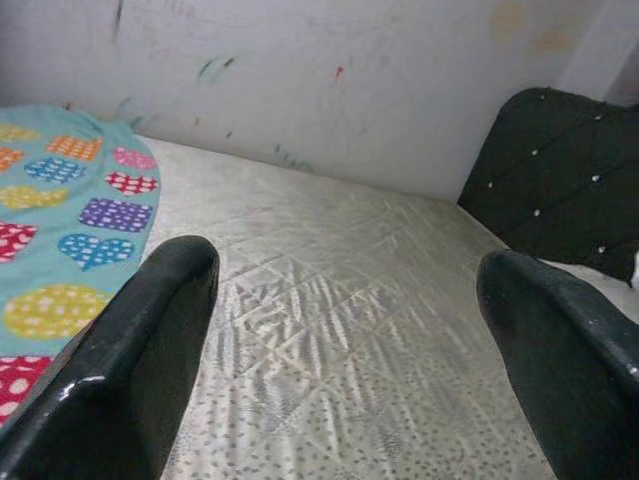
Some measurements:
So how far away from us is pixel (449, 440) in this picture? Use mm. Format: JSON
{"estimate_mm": 594}
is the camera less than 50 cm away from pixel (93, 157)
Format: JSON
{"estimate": false}
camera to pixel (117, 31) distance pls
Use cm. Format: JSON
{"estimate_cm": 120.3}
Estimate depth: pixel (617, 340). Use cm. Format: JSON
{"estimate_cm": 6.2}
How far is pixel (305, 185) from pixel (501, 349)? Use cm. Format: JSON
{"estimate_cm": 131.1}
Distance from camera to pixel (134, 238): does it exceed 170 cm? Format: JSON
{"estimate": false}
